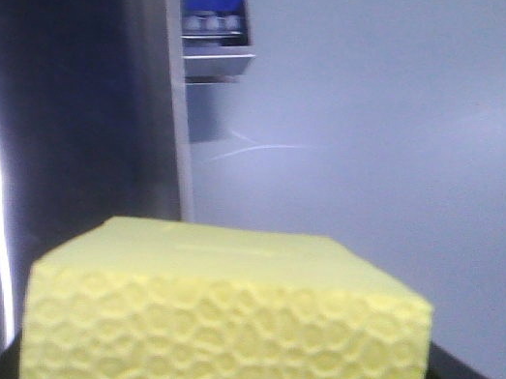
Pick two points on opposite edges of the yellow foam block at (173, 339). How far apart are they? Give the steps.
True size ≈ 6.5 cm
Endpoints: (23, 339), (428, 339)
Size in the image = 428 - 23 = 405 px
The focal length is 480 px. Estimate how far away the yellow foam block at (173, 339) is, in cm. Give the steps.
Depth = focal length × true size / size in the image = 480 × 6.5 / 405 = 7.7 cm
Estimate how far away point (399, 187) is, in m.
1.023
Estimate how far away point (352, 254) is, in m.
0.113
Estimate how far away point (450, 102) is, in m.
1.035
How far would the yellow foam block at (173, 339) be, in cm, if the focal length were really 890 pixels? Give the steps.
Depth = focal length × true size / size in the image = 890 × 6.5 / 405 = 14.3 cm
